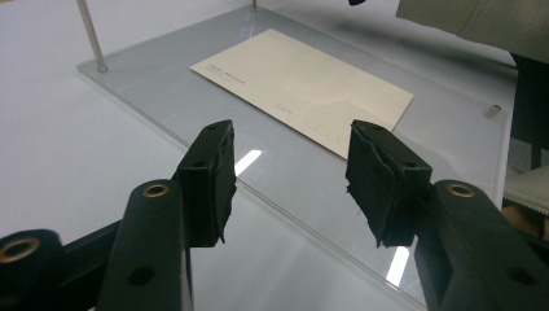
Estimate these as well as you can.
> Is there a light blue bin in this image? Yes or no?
no
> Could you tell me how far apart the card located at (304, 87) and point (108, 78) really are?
6.9 in
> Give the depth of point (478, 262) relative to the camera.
2.1 in
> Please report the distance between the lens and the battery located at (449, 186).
battery not found
